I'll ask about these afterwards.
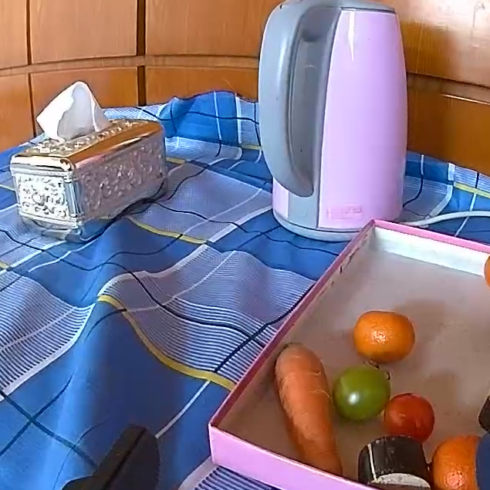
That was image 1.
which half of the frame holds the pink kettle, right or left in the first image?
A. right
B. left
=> A
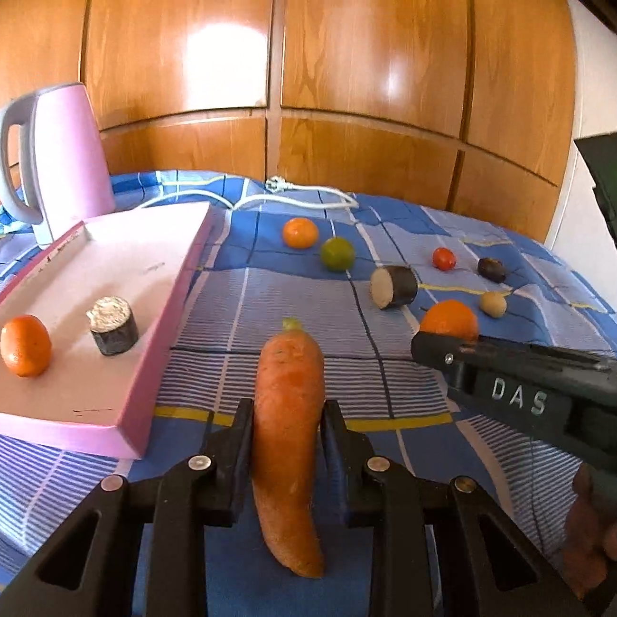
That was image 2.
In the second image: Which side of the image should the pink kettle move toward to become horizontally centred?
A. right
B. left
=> A
